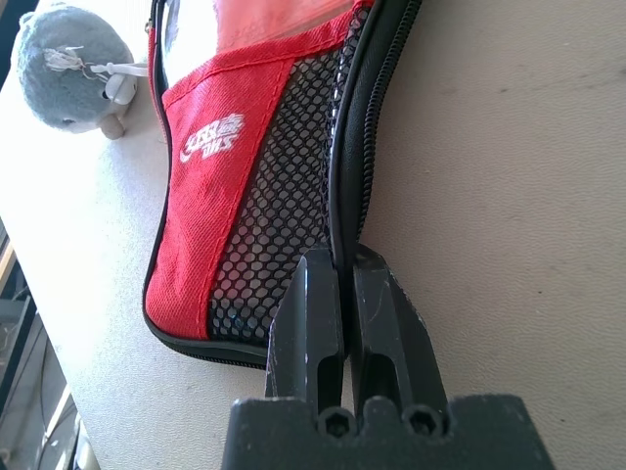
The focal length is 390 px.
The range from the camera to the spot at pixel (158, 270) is 17 cm.
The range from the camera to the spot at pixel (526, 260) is 11 cm.
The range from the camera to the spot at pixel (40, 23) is 24 cm.
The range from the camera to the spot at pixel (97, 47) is 26 cm.
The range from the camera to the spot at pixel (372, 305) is 9 cm.
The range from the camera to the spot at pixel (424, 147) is 14 cm.
